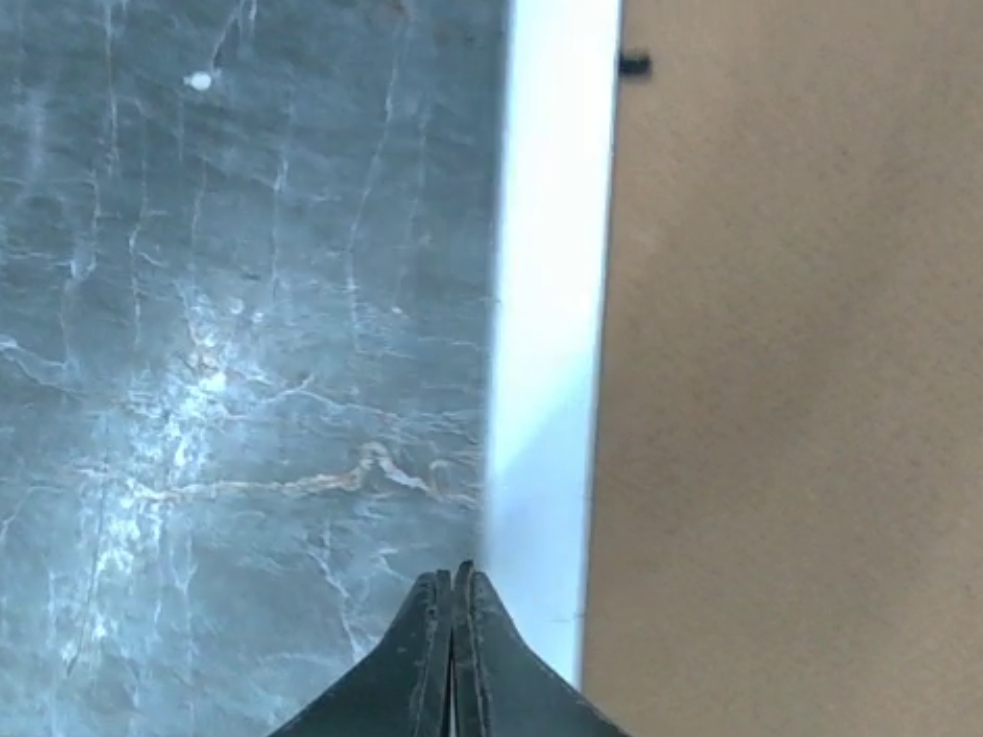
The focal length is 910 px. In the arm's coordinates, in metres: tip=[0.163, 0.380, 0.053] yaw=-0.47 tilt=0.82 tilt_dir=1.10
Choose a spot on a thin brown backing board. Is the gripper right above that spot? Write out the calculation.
Thin brown backing board: at (973, 529)
Going straight down, the gripper lands at: (455, 558)
Offset right in the picture ~ 0.098 m
Offset up in the picture ~ 0.008 m
Picture right, in the arm's axes = (cos(yaw), sin(yaw)) = (cos(-0.47), sin(-0.47)) = (0.892, -0.453)
Picture up, in the arm's axes = (-sin(yaw), cos(yaw)) = (0.453, 0.892)
Move = offset right * picture right + offset up * picture up = 0.098 * (0.892, -0.453) + 0.008 * (0.453, 0.892) = (0.091, -0.037) m
New position = tip + move = (0.163, 0.380) + (0.091, -0.037) = (0.254, 0.343) m
Distance to move = sqrt(0.091**2 + (-0.037)**2) = 0.098 m
Lined up (within 0.02 m)? 0.098 >= 0.02, so no
